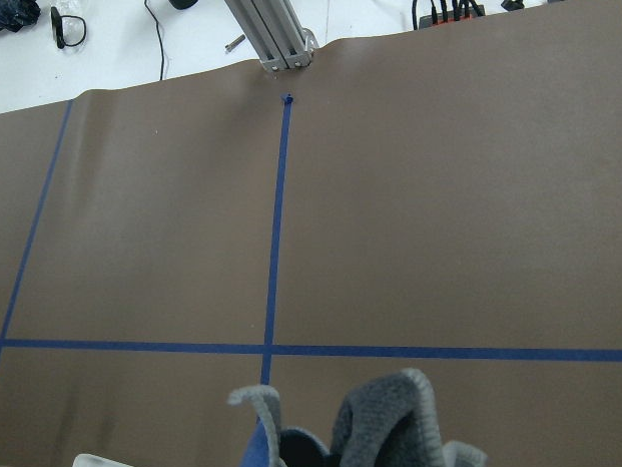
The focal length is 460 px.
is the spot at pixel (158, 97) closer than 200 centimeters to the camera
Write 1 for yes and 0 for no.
1

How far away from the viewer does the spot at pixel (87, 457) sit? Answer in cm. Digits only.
52

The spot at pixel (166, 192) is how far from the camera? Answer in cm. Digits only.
63

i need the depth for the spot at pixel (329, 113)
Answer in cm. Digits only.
58

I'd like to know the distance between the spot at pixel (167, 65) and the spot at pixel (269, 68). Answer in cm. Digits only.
34

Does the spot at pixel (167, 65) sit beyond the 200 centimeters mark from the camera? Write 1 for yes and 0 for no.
0

